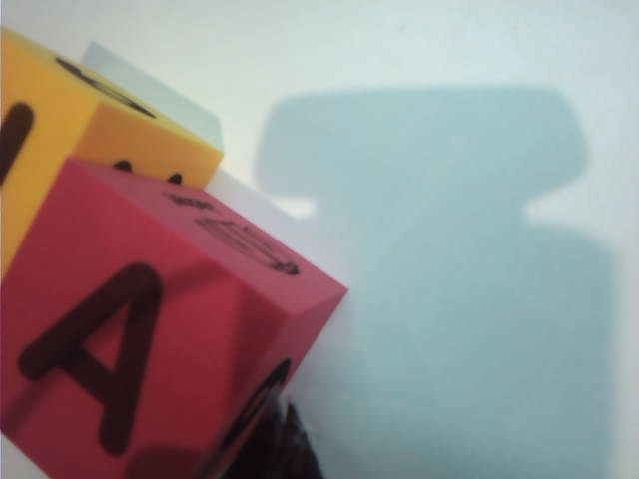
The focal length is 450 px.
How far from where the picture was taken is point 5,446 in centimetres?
14.5

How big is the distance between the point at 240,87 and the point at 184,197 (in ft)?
0.14

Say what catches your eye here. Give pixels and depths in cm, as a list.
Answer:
- yellow block [60, 119]: 8.2 cm

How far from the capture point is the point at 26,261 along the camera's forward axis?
0.08m

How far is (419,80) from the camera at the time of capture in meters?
0.12

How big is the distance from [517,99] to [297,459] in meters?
0.10

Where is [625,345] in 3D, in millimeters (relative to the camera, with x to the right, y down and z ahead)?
(69, 25, 105)

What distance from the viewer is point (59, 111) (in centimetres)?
8.3

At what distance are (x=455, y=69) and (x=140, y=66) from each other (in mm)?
91

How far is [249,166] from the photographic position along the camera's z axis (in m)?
0.13

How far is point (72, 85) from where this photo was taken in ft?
0.27

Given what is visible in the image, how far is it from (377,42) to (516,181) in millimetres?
51

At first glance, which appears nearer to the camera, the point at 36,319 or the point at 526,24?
the point at 36,319

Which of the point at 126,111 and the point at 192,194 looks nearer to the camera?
the point at 126,111

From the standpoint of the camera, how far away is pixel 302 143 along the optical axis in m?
0.12

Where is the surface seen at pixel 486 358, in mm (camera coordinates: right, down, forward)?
(40, 30, 112)

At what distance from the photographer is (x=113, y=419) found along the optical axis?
0.08 meters
